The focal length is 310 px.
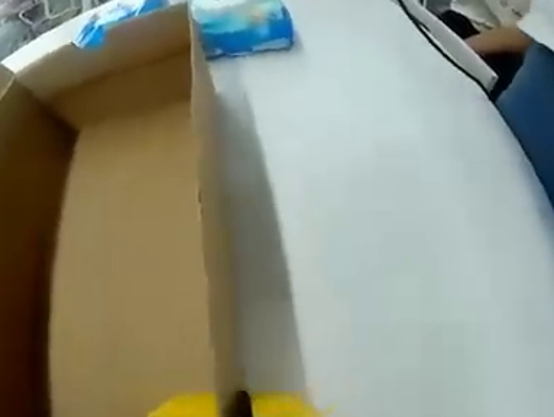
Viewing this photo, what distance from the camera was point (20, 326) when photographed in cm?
13.6

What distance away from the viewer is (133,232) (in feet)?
0.594

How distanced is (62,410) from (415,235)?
0.812 ft

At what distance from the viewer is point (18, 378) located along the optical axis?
11.6 centimetres

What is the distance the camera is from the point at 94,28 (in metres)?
0.236

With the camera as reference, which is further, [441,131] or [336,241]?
[441,131]

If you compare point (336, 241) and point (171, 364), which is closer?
point (171, 364)

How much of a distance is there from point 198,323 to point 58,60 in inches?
8.67

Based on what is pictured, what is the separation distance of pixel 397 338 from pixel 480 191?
13.2cm

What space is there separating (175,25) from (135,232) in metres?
0.151

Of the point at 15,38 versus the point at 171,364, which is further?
the point at 15,38

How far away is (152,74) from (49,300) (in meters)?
0.187

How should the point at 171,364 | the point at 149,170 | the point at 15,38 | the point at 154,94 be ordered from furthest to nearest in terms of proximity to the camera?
the point at 15,38 > the point at 154,94 > the point at 149,170 > the point at 171,364

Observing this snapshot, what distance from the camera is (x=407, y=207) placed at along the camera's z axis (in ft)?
0.623

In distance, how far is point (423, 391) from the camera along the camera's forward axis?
13.4 cm

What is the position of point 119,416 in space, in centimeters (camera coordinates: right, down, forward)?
(-8.5, 11.4, 12.4)

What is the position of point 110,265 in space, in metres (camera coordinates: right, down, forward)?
(-0.105, 0.034, 0.170)

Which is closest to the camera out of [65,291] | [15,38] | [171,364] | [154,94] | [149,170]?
[171,364]

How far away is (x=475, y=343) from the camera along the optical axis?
14.5 cm

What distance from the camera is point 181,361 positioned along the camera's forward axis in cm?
14.2

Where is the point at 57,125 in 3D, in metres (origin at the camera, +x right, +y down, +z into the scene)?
(-0.188, -0.083, 0.213)

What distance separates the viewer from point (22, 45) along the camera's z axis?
1.865 meters

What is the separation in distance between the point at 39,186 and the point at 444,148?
0.317 meters
